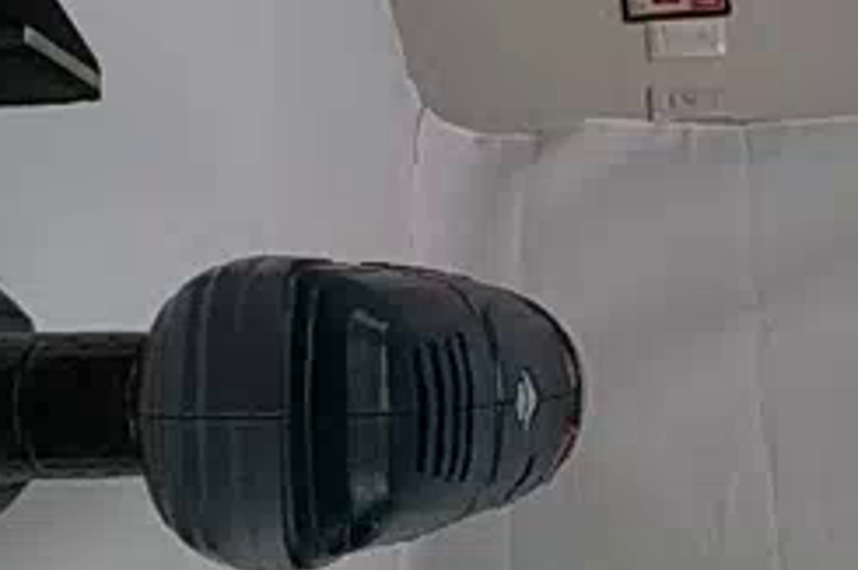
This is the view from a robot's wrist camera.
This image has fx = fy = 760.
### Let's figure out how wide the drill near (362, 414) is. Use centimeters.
3.9 cm

